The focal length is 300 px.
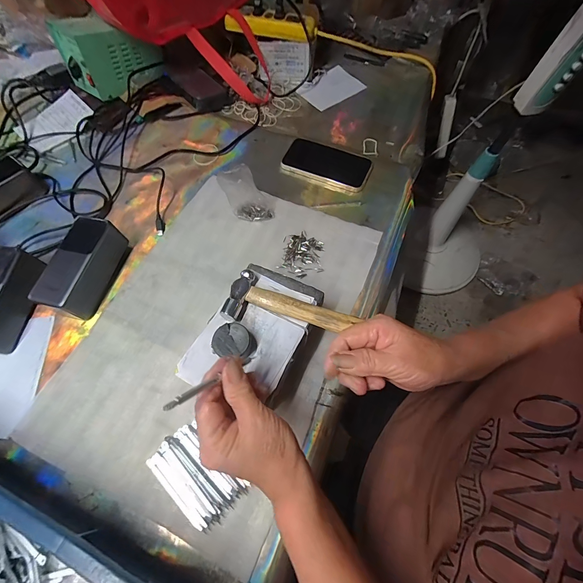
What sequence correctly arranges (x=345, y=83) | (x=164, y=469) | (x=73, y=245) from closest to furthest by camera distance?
(x=164, y=469)
(x=73, y=245)
(x=345, y=83)

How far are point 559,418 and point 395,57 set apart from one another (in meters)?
0.733

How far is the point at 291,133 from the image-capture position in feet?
1.837

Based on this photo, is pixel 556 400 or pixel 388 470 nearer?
pixel 556 400

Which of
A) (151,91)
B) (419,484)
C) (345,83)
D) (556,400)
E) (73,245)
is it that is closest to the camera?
(556,400)

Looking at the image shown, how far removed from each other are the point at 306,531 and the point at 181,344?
250mm

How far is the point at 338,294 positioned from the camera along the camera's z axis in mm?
421

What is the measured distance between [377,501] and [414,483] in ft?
0.213

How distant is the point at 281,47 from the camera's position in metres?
0.591

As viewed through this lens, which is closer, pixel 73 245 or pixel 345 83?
pixel 73 245

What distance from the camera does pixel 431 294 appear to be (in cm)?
96.6

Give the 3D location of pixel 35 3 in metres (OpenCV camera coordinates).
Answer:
(-0.565, -0.635, 0.671)

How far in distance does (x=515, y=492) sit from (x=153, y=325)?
1.299ft

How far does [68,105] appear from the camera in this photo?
0.555 m

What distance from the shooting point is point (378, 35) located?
2.157ft

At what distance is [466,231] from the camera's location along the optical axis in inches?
41.24

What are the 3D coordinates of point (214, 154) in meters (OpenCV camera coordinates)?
(-0.136, -0.241, 0.532)

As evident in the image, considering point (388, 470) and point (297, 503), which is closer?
point (297, 503)

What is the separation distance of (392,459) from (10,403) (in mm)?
443

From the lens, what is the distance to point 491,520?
19.6cm

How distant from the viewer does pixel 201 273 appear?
0.428 meters

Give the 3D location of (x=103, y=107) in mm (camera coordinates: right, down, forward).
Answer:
(-342, -335, 551)

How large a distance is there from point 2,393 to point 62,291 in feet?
0.450
